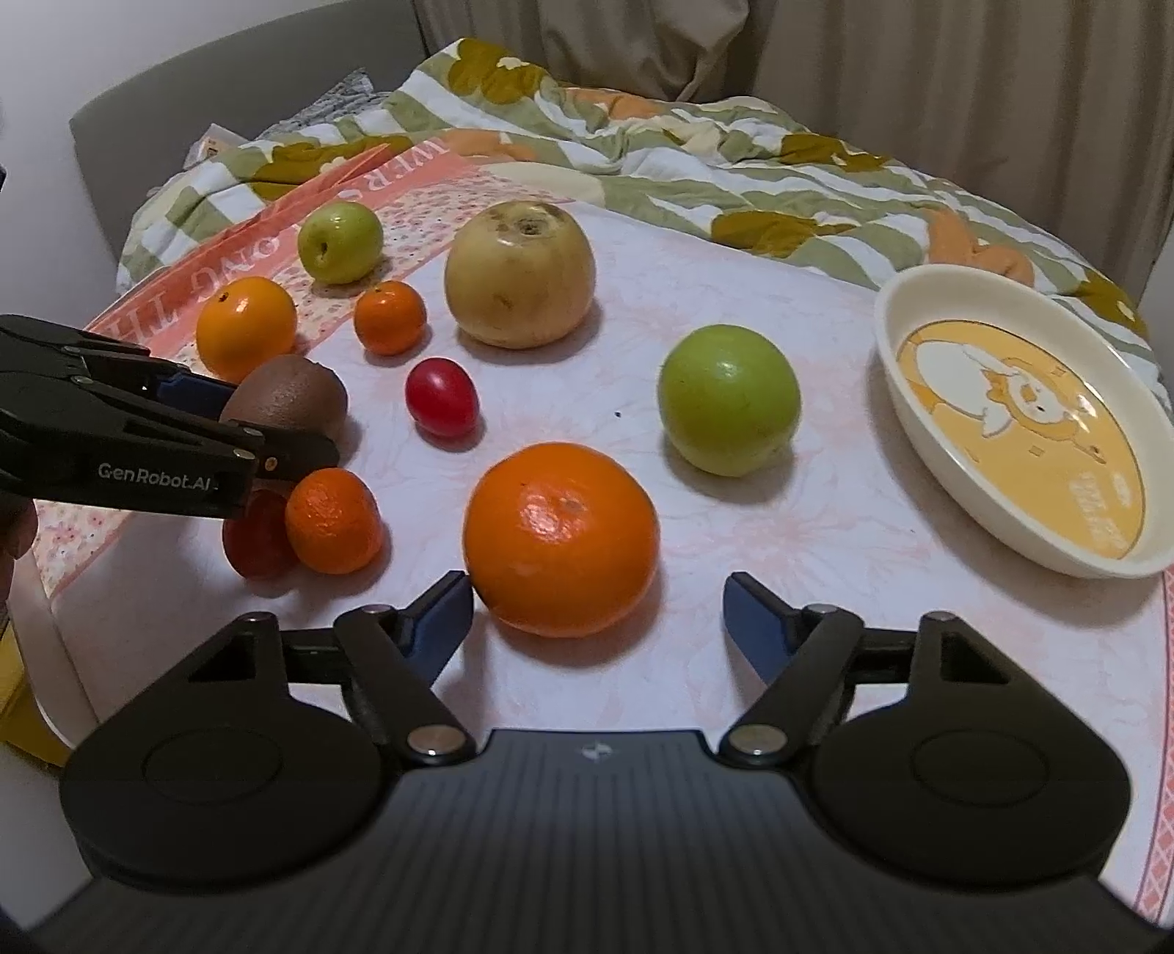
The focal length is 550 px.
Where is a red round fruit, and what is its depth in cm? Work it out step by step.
Position in the image: (438, 392)
Edges: (430, 358), (453, 438)
Size in pixels = √((453 − 430)² + (438 − 358)²) = 83 px
Actual size ≈ 3.3 cm
Distance from the camera = focal length × actual size ÷ size in pixels = 550 × 3.3 ÷ 83 = 21.9 cm
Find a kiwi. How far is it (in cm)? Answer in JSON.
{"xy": [295, 392], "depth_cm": 18.7}
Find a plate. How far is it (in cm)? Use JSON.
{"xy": [1021, 409], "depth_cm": 21.4}
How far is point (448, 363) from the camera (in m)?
0.210
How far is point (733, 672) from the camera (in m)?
0.152
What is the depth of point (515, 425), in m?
0.221
